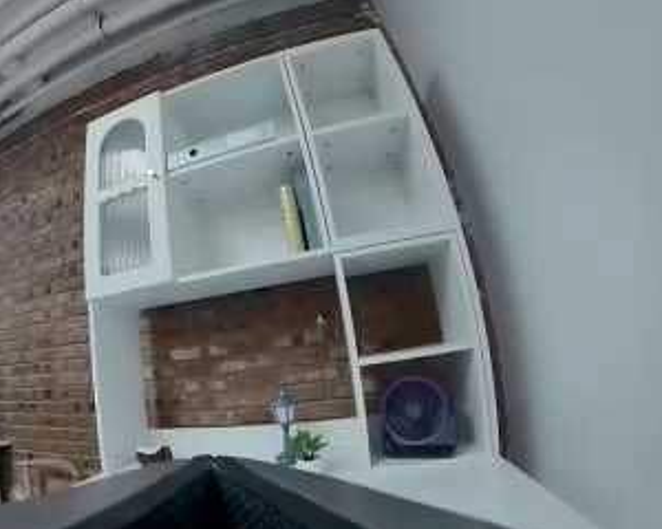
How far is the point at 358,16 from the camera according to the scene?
1.431 m

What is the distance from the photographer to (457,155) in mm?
1144

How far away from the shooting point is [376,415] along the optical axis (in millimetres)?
937

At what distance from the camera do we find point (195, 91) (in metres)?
0.983

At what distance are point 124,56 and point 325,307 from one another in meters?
1.630

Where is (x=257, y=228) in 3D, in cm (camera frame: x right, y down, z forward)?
(-23.9, -12.4, 109.5)

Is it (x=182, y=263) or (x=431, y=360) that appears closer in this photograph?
(x=182, y=263)

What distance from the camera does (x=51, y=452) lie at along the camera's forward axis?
0.956 m

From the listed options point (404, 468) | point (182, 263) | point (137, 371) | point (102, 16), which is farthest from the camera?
point (102, 16)

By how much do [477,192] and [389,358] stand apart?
61.5 centimetres

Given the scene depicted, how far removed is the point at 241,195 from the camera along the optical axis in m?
1.084

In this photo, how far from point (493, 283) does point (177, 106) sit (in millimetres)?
1161

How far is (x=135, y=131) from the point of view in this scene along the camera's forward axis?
92.9 centimetres

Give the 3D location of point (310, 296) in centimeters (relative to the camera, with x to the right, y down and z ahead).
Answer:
(-6.7, 10.5, 111.9)

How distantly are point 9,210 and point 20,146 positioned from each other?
1.448 ft

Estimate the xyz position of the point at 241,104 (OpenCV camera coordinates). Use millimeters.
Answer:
(-279, -559, 1084)

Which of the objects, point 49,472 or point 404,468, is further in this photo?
point 49,472

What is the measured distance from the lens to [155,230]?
2.710 feet

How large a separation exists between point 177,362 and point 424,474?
859 millimetres

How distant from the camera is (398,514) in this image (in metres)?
0.071

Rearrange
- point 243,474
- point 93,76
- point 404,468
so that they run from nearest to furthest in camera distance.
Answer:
point 243,474 → point 404,468 → point 93,76

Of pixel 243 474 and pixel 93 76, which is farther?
pixel 93 76

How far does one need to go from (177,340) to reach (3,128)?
6.217 ft
